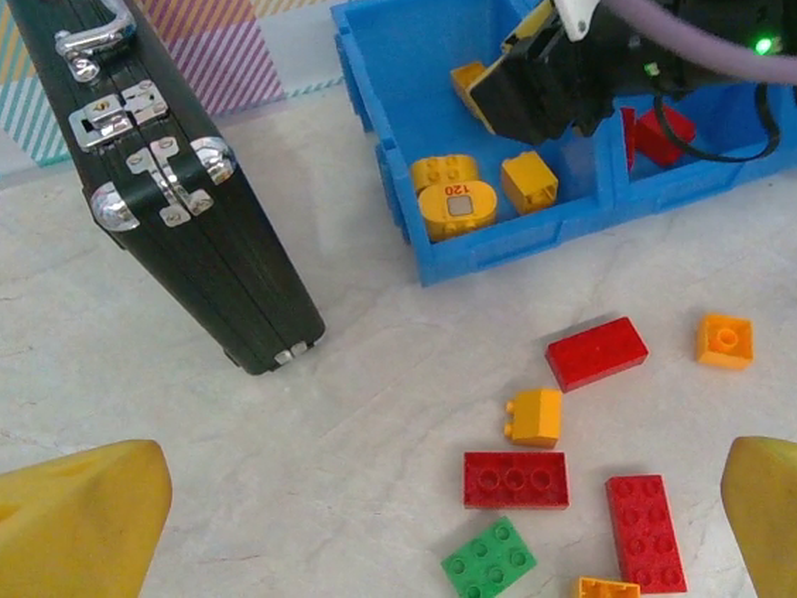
If the image were flipped horizontally, which would be further left, the green brick at pixel (493, 559) or the long red plastic building brick at pixel (638, 499)?
Answer:
the long red plastic building brick
Two claims: the long red plastic building brick at pixel (638, 499) is to the left of the green brick at pixel (493, 559), or the long red plastic building brick at pixel (638, 499) is to the right of the green brick at pixel (493, 559), from the camera's view. Which direction appears in the false claim: right or left?
Answer:
left
Would the black case at pixel (167, 188) mostly fit inside a crop of the image's left half?
Answer:
yes
